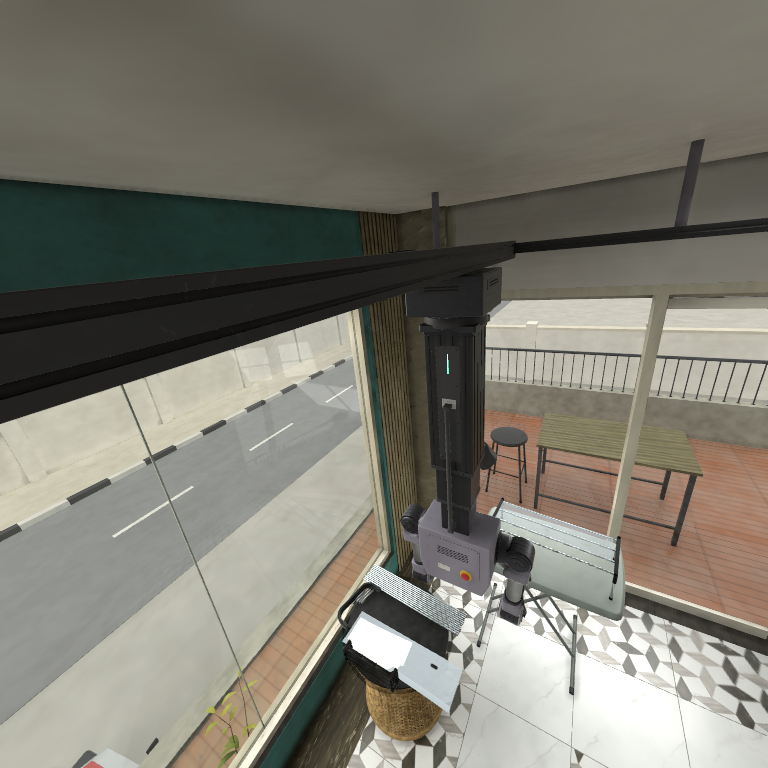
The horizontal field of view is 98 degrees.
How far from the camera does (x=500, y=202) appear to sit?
6.024ft

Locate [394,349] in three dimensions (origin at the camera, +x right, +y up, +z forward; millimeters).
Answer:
(73, 239, 2286)

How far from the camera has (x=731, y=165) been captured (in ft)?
4.508

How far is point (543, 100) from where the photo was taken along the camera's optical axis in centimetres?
60.0

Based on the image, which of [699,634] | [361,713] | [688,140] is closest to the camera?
[688,140]

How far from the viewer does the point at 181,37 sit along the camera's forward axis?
1.135 ft

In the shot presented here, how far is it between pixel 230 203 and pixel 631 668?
126.99 inches

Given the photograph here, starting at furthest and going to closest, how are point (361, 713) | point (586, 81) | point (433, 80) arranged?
point (361, 713) > point (586, 81) > point (433, 80)

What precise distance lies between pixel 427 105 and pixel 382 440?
1.920 metres

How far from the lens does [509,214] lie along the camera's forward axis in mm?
1835

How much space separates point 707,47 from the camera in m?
0.476

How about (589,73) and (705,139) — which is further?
(705,139)

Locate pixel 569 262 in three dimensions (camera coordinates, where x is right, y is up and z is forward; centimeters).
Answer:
(99.7, 65.3, 177.6)

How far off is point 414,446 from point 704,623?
2217 mm

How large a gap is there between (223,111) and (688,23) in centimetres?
64.1

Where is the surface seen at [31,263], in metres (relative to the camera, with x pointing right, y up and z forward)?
(-0.811, 0.277, 0.761)

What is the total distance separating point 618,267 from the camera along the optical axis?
1.680m

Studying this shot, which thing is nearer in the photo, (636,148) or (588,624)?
(636,148)

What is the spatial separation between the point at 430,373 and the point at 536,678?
7.196ft

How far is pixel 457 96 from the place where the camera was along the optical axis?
0.548m

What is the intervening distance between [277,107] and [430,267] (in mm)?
363

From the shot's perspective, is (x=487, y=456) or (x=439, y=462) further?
(x=487, y=456)

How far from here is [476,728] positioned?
1.820m
